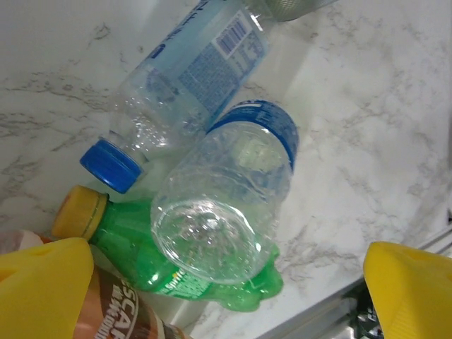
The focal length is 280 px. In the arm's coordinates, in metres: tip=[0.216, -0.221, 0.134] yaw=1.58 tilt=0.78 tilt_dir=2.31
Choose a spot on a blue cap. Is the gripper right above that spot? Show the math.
Blue cap: at (106, 162)
Going straight down, the gripper lands at: (178, 230)
Gap right in the picture ≈ -0.021 m
Gap up in the picture ≈ 0.031 m
Picture right, in the arm's axes = (cos(yaw), sin(yaw)) = (cos(1.58), sin(1.58)) = (-0.009, 1.000)
Picture up, in the arm's axes = (-sin(yaw), cos(yaw)) = (-1.000, -0.009)
Move = gap right × picture right + gap up × picture up = -0.021 × (-0.009, 1.000) + 0.031 × (-1.000, -0.009) = (-0.031, -0.021) m
Target = tip + move = (0.216, -0.221) + (-0.031, -0.021) = (0.185, -0.242) m
Length of the move = √((-0.031)² + (-0.021)²) = 0.037 m
Lined up (within 0.02 m)? 0.037 ≥ 0.02, so no
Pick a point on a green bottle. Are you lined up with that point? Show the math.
Green bottle: at (116, 229)
Going straight down, the gripper lands at: (178, 230)
Gap right in the picture ≈ -0.017 m
Gap up in the picture ≈ -0.006 m
Picture right, in the arm's axes = (cos(yaw), sin(yaw)) = (cos(1.58), sin(1.58)) = (-0.009, 1.000)
Picture up, in the arm's axes = (-sin(yaw), cos(yaw)) = (-1.000, -0.009)
Move = gap right × picture right + gap up × picture up = -0.017 × (-0.009, 1.000) + (-0.006) × (-1.000, -0.009) = (0.006, -0.017) m
Target = tip + move = (0.216, -0.221) + (0.006, -0.017) = (0.222, -0.238) m
Length of the move = √(0.006² + (-0.017)²) = 0.018 m
Lined up (within 0.02 m)? 0.018 < 0.02, so yes
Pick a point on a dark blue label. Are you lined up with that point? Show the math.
Dark blue label: at (264, 113)
Going straight down, the gripper lands at: (178, 230)
Gap right in the picture ≈ 0.070 m
Gap up in the picture ≈ 0.063 m
Picture right, in the arm's axes = (cos(yaw), sin(yaw)) = (cos(1.58), sin(1.58)) = (-0.009, 1.000)
Picture up, in the arm's axes = (-sin(yaw), cos(yaw)) = (-1.000, -0.009)
Move = gap right × picture right + gap up × picture up = 0.070 × (-0.009, 1.000) + 0.063 × (-1.000, -0.009) = (-0.064, 0.069) m
Target = tip + move = (0.216, -0.221) + (-0.064, 0.069) = (0.152, -0.152) m
Length of the move = √((-0.064)² + 0.069²) = 0.094 m
Lined up (within 0.02 m)? 0.094 ≥ 0.02, so no
